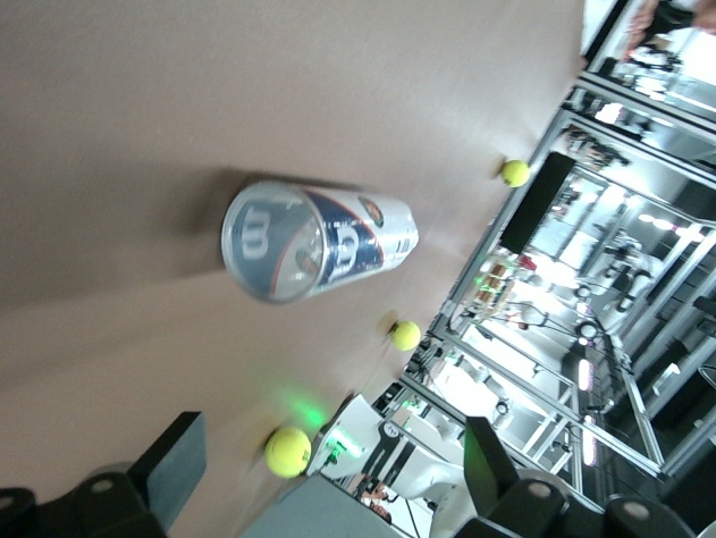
Question: Let me know the depth of point (316, 427).
(A) 204.9 cm (B) 315.1 cm (C) 86.6 cm (D) 133.2 cm
Answer: C

Question: Please estimate how far point (553, 510) lies from point (369, 261).
(A) 25.0 cm (B) 39.7 cm
Answer: A

Question: How distant is point (72, 476) from point (297, 53)?
(A) 30.1 cm (B) 16.6 cm (C) 9.2 cm (D) 54.4 cm
Answer: A

Question: quick q: point (72, 476) under 12 cm from the cam?
(A) No (B) Yes
Answer: A

Question: How far are point (166, 455) and point (316, 427) from each other?
(A) 21.0 cm (B) 40.7 cm (C) 78.8 cm (D) 152.5 cm
Answer: C

Question: So is point (89, 419) further from the camera than 50 cm, would you say?
(A) Yes (B) No
Answer: B

